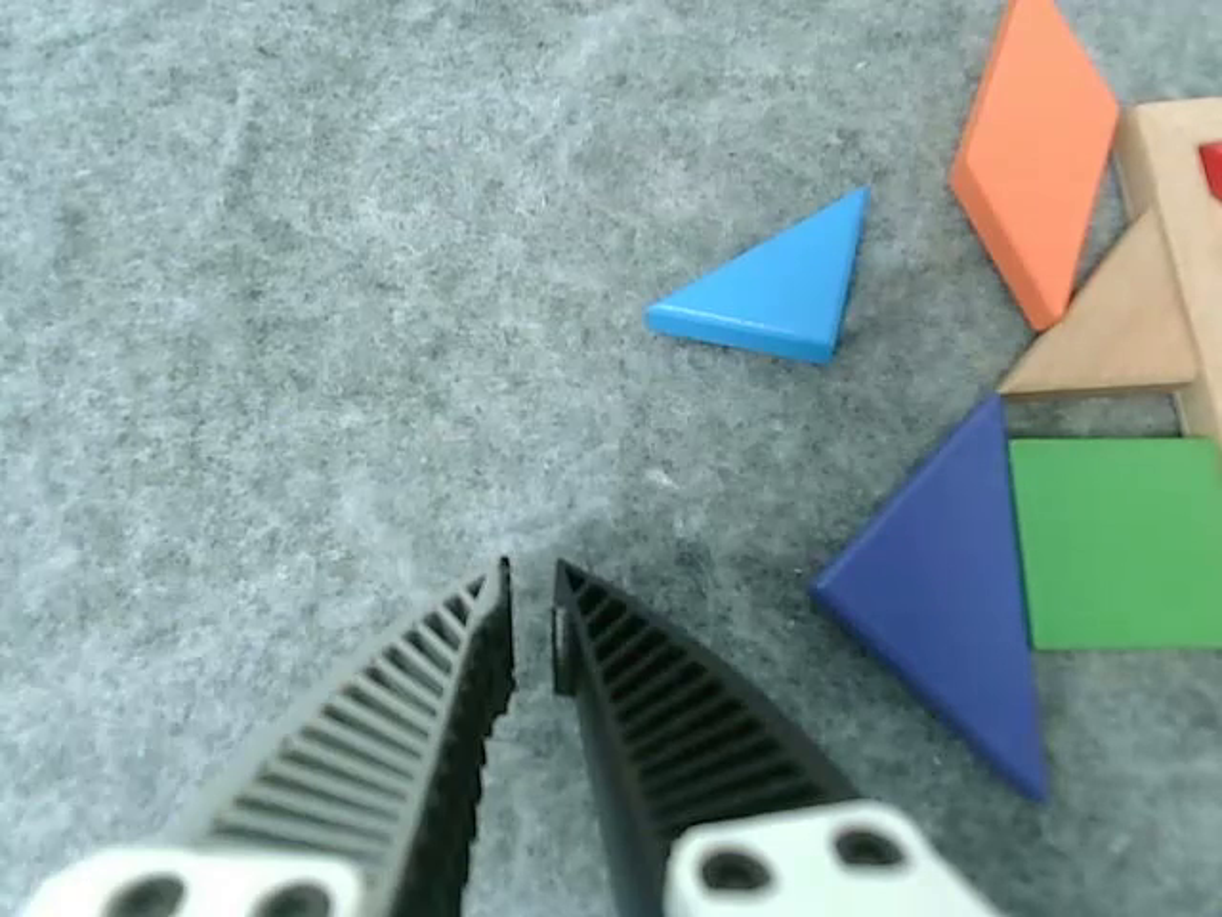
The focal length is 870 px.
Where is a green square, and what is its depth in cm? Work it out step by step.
Pixel: (1117, 541)
Endpoints: (1115, 438), (1115, 648)
Size in pixels = 648 - 438 = 210 px
Actual size ~ 3.6 cm
Depth = focal length * actual size / size in pixels = 870 * 3.6 / 210 = 14.9 cm
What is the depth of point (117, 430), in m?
0.164
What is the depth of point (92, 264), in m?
0.171
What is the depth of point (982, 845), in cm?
15.0
